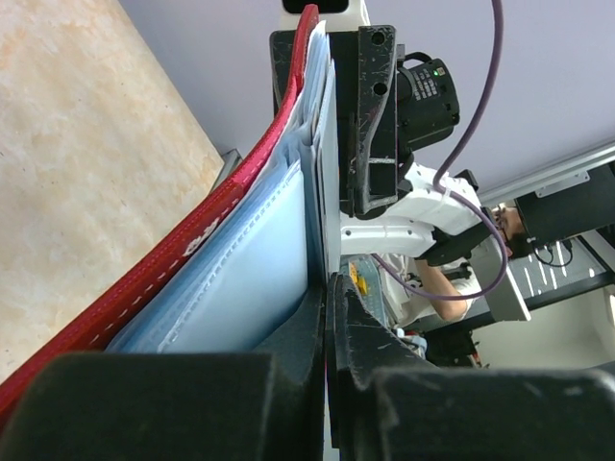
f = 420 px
closest to cam between point (x=209, y=300) and point (x=564, y=434)? Point (x=564, y=434).
does point (x=31, y=128) sit closer to the lens than point (x=518, y=334) does Yes.
Now determine: point (x=89, y=141) or point (x=23, y=100), which is farther from the camera? Point (x=89, y=141).
Let me know the depth of point (x=26, y=231). 33.3 cm.
In three-dimensional space, how far apart are point (x=31, y=128) and point (x=89, y=141)? 6.4 cm.
